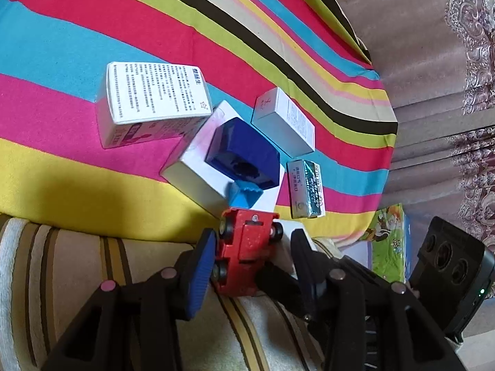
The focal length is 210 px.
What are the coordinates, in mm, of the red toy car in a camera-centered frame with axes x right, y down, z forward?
-3, 29, 113
